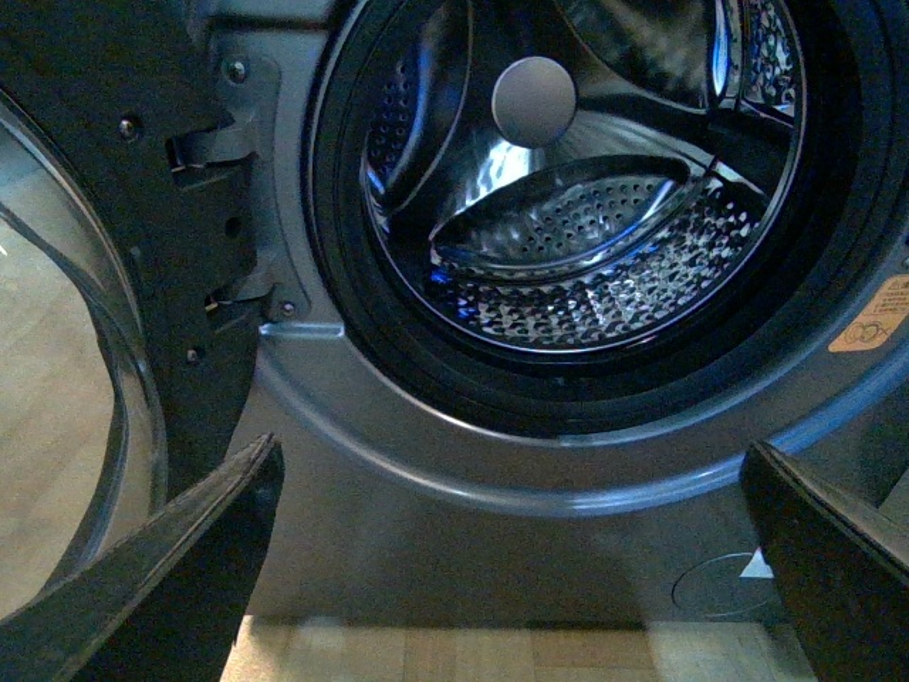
How far is the machine seen at (428, 471) from the fingertips, broken down into sideways, up-down and forward-back (inches)? Round it.
Answer:
left: 1, then down: 10, then forward: 11
